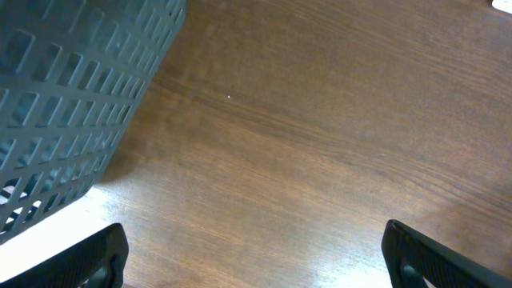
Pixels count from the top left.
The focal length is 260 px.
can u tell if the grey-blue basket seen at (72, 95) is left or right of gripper left
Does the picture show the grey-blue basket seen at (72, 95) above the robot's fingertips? yes
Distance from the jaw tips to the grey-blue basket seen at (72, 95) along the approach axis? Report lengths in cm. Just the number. 14.0
